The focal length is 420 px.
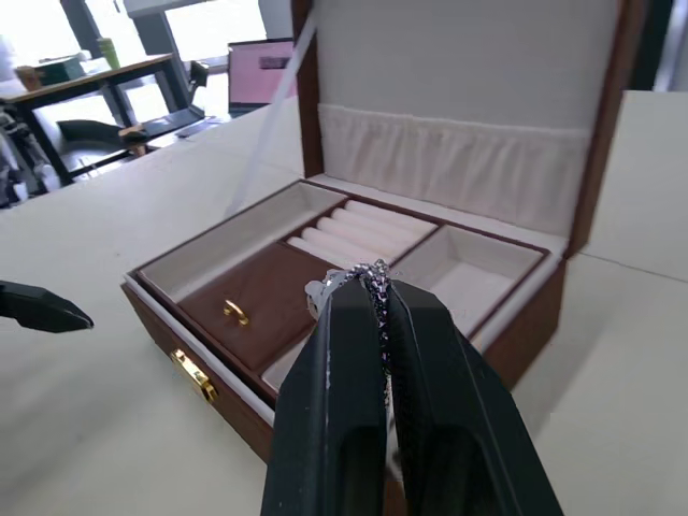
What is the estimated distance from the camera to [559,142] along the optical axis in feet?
0.734

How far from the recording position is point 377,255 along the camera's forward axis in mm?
252

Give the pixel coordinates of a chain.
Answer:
[371,282]

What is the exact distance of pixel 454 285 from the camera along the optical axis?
240mm

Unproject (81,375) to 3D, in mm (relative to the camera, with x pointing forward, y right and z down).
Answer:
(293, -185, 83)

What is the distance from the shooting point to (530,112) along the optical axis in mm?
231

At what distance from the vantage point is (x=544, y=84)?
8.72 inches

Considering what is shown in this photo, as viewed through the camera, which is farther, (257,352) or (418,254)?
(418,254)

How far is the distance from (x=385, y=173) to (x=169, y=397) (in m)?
0.215

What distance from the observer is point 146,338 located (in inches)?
12.39

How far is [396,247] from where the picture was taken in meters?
0.257

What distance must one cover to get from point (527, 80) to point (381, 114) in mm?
108

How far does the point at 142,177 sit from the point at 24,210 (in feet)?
0.556

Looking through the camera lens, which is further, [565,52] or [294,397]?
[565,52]

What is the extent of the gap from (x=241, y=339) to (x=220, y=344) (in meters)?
0.010

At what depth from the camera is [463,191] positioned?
0.904 feet

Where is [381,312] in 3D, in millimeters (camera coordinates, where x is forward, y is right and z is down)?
(95, 9, 12)

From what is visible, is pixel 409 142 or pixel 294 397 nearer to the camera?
pixel 294 397
